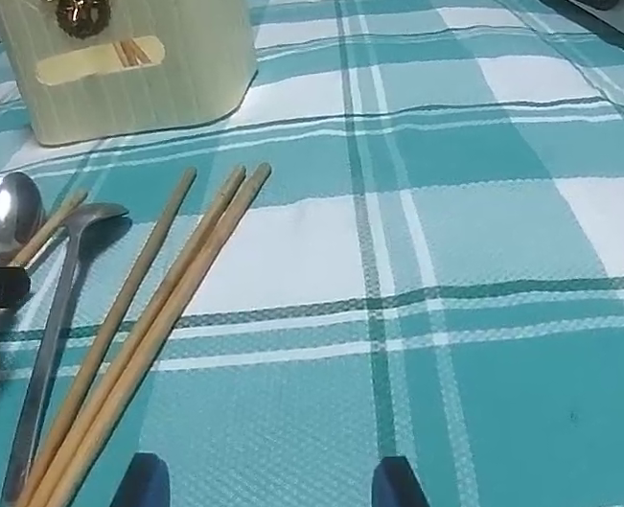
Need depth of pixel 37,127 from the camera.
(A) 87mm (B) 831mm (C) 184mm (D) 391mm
D
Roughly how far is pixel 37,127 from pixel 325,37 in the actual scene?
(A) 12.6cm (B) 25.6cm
B
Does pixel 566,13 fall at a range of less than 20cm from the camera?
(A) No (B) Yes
A
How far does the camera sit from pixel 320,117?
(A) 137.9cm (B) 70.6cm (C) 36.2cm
C
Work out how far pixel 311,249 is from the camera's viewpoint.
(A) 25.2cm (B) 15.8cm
A
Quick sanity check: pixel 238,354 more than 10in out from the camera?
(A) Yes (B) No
B
